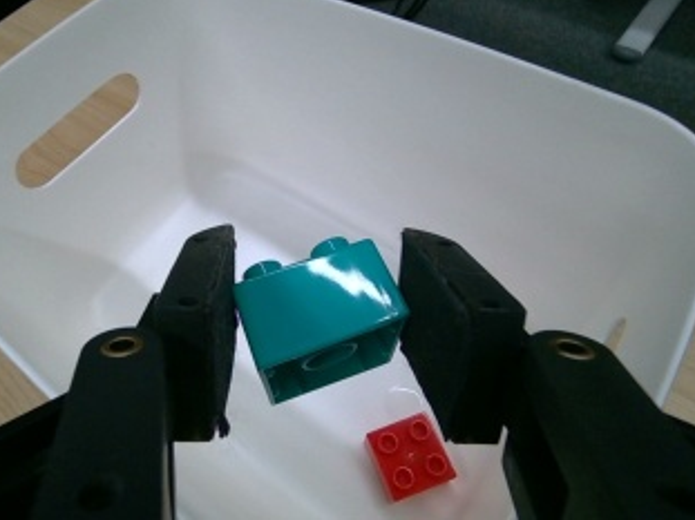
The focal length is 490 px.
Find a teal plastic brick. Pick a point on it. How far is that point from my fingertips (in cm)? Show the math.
Where the fingertips would meet: at (316, 280), depth ≈ 11.2 cm
Teal plastic brick: at (320, 306), depth ≈ 9.3 cm
Ahead = object depth − fingertip depth = 9.3 − 11.2 = -1.9 cm
Right of the fingertips ≈ -0.1 cm
Down from the fingertips ≈ 0.4 cm
Distance = √(ahead² + right² + down²) = √((-1.9)² + (-0.1)² + 0.4²) = 1.9 cm
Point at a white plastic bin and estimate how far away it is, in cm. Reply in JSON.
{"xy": [327, 123], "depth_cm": 26.4}
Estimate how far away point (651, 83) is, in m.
1.227
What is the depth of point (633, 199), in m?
0.174
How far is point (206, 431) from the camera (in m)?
0.080
